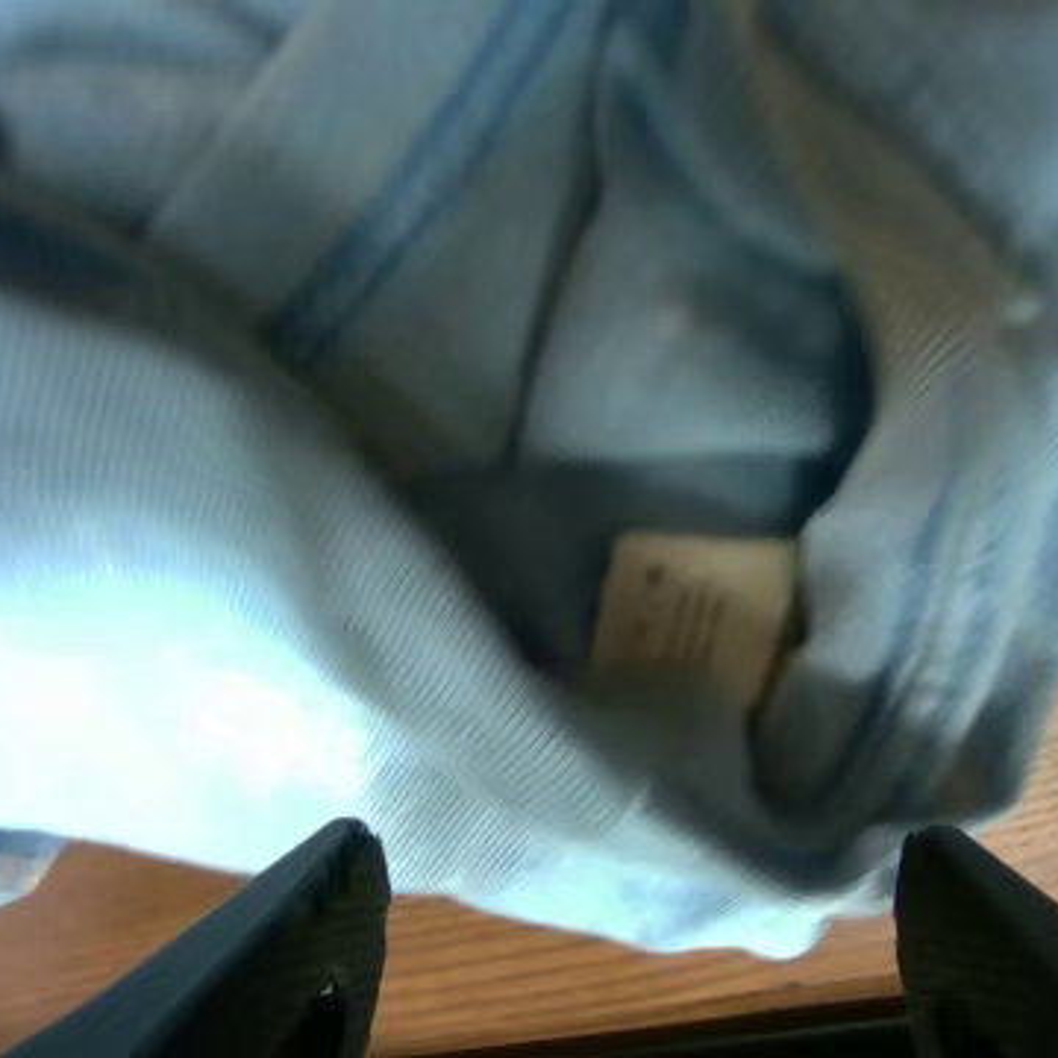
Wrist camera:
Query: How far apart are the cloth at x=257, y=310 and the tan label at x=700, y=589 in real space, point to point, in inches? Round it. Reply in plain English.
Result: Measured point to point, the cloth at x=257, y=310 and the tan label at x=700, y=589 are 3 inches apart.
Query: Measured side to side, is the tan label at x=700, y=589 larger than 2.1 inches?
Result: Nope.
